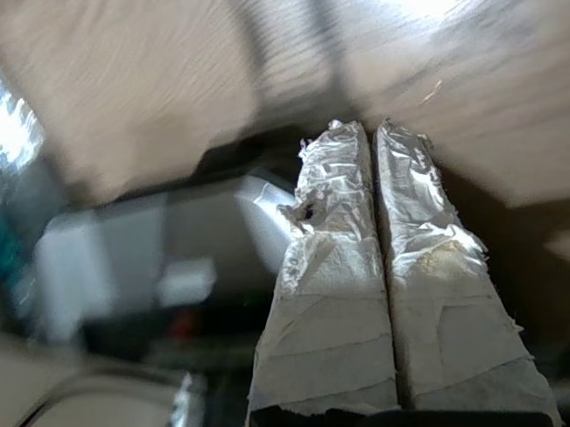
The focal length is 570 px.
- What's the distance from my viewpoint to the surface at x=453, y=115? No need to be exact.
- about 0.61 m
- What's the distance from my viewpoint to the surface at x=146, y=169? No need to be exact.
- about 0.81 m
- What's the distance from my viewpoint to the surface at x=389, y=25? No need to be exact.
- about 0.60 m
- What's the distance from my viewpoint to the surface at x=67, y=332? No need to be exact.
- about 0.61 m
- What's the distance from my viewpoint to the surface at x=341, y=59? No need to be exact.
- about 0.63 m
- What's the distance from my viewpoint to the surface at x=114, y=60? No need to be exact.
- about 0.76 m
